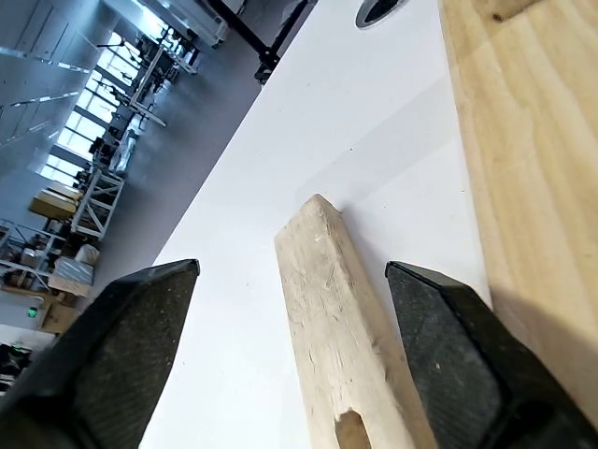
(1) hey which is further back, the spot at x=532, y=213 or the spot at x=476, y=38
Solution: The farther one is the spot at x=476, y=38.
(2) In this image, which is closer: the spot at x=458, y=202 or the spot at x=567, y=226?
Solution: Pretty sure it's the spot at x=567, y=226.
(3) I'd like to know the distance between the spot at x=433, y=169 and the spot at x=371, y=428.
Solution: Just about 10.7 cm.
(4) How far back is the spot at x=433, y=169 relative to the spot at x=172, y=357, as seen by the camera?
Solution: The spot at x=433, y=169 is farther by 4.7 cm.
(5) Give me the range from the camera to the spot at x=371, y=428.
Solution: Roughly 9.7 cm.
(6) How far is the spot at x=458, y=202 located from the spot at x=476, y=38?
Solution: roughly 8.1 cm
